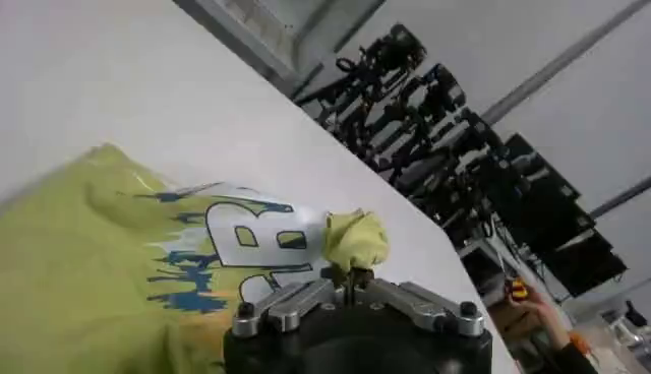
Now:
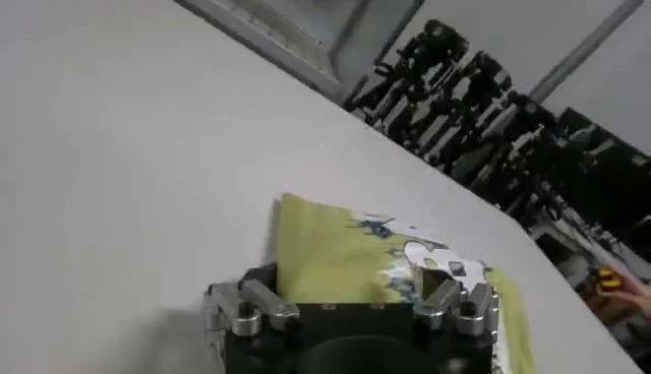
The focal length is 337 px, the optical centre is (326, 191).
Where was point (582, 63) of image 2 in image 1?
[533, 94]
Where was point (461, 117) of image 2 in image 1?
[414, 125]
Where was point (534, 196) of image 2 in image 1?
[473, 211]
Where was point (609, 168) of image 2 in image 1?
[542, 194]
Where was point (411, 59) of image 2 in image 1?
[373, 59]
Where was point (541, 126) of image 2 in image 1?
[487, 146]
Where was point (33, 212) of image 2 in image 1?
out of view
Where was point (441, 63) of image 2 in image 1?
[400, 68]
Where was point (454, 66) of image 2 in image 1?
[410, 73]
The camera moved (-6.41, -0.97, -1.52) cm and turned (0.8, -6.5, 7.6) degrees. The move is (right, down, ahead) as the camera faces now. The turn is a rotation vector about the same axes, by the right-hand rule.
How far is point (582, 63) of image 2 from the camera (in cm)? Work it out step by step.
In image 1: (533, 94)
Lens distortion: small
Without the rotation = (533, 94) rotated by (-0.8, 6.5, -7.6) degrees = (573, 61)
Shift in x = 573 - 582 = -9 px, too small to triangulate
Estimated depth ≈ 170.2 cm
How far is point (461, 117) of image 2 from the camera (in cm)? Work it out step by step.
In image 1: (414, 125)
Lens distortion: small
Without the rotation = (414, 125) rotated by (-0.8, 6.5, -7.6) degrees = (446, 114)
Shift in x = 446 - 461 = -15 px
Pixels from centre = 446 - 326 = 120 px
Depth = (focal length · move right - pixels from centre · move ahead) / shift = (337 · (-6.41) - 120 · (-1.52)) / (-15) = (-2160.17 - (-182.4)) / (-15) = -1977.77 / (-15) = 131.9 cm
